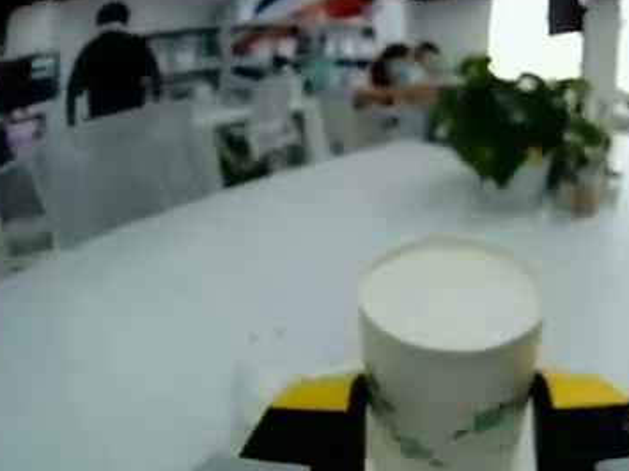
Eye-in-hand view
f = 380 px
straight-line distance the spot at pixel x=583, y=452 to the paper cup located at x=449, y=355	0.037 m
distance camera to the paper cup located at x=449, y=355	0.076 m
the spot at pixel x=601, y=268 z distance from camera	0.442 m
real distance the spot at pixel x=241, y=282 to the spot at pixel x=273, y=167	2.418 m
